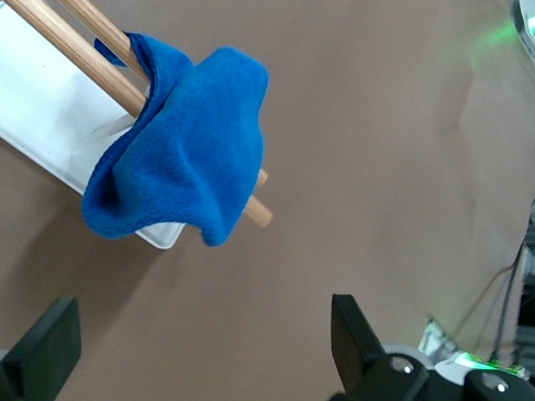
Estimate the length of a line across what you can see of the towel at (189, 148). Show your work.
Real size: about 8.9 cm
Edges: (129, 131), (259, 168)
Size in pixels = sqrt((259 - 129)^2 + (168 - 131)^2) = 135 px
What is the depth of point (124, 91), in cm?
25.8
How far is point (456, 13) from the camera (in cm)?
88.4
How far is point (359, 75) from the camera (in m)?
0.632
